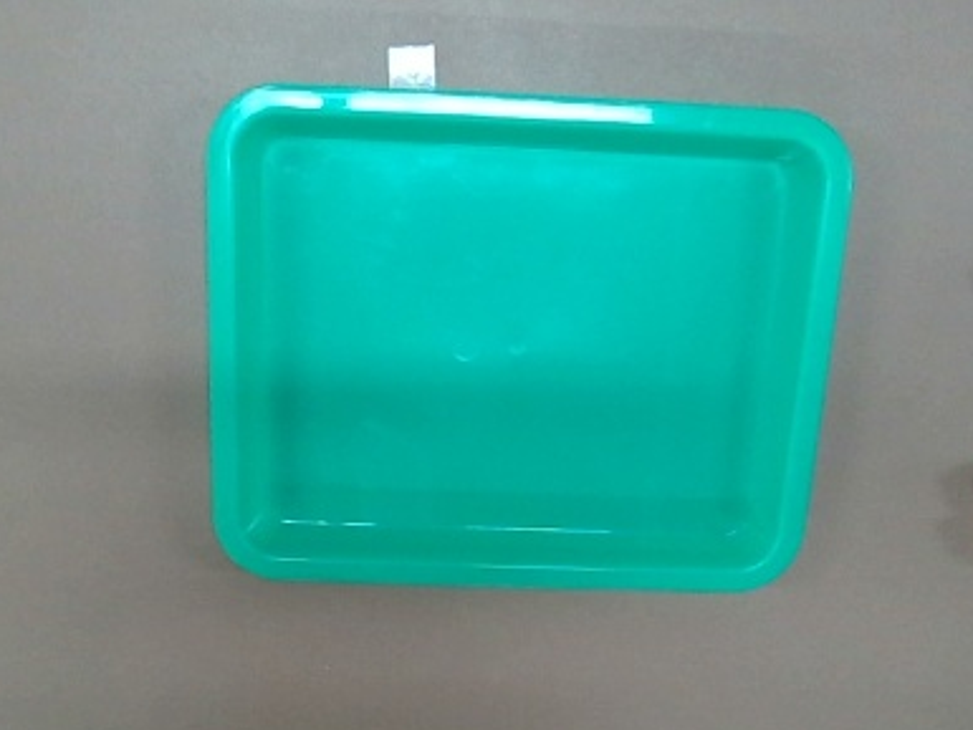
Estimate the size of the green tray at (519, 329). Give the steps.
Physical span: about 32.7 cm
Opposite edges: (212, 329), (828, 352)
Span in pixels = sqrt((828 - 212)^2 + (352 - 329)^2) = 616 px
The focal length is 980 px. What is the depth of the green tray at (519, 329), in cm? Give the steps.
Distance from the camera = focal length * physical span / span in pixels = 980 * 32.7 / 616 = 52.0 cm
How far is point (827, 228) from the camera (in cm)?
50.8
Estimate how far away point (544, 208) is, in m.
0.529
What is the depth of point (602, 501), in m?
0.571
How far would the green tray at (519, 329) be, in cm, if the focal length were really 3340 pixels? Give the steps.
Distance from the camera = focal length * physical span / span in pixels = 3340 * 32.7 / 616 = 177.3 cm
